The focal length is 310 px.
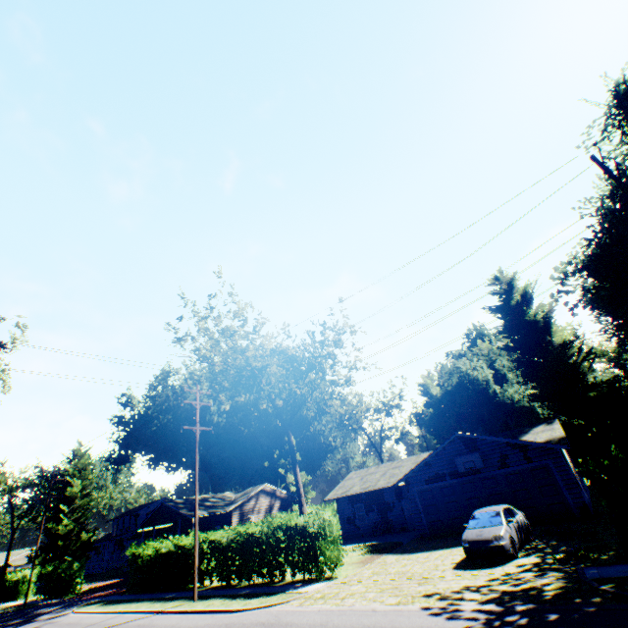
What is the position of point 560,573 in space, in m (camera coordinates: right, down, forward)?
(7.80, 8.21, 9.93)

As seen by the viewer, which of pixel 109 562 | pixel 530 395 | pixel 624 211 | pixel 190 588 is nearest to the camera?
pixel 190 588

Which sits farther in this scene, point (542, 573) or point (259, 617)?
point (259, 617)

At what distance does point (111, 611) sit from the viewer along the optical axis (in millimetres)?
18625

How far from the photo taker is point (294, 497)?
4388 centimetres

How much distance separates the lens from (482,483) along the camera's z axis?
20562 millimetres

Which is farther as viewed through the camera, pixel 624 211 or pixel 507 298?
pixel 507 298

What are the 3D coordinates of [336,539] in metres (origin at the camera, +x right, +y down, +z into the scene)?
(1.14, 11.64, 16.23)

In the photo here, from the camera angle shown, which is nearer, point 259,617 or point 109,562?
point 259,617

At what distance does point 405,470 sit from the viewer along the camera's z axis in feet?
97.2

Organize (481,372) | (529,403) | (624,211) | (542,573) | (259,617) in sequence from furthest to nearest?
(481,372)
(529,403)
(624,211)
(259,617)
(542,573)

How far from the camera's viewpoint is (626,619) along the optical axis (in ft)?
21.8

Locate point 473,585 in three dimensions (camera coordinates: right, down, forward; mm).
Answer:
(5269, 8965, 10375)

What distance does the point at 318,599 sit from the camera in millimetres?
12570

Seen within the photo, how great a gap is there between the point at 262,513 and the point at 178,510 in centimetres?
1047

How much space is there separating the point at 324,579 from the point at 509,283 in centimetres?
3775

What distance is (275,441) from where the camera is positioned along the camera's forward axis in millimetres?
62000

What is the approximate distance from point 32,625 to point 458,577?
26.4 metres

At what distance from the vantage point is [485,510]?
14719mm

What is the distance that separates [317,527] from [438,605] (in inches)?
315

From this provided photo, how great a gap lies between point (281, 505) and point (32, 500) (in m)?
54.6

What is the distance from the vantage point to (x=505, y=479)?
65.2ft

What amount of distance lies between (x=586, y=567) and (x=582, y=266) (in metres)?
27.6
